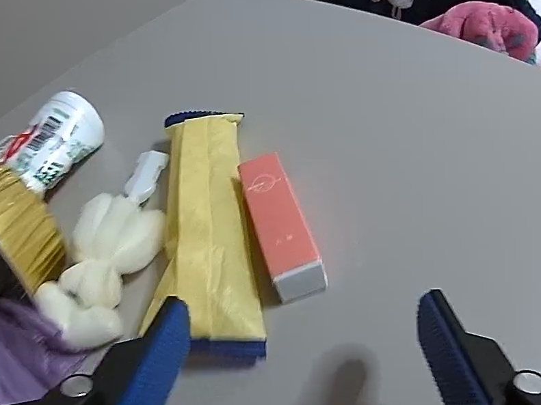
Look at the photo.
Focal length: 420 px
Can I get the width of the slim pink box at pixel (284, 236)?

About 2.0 centimeters

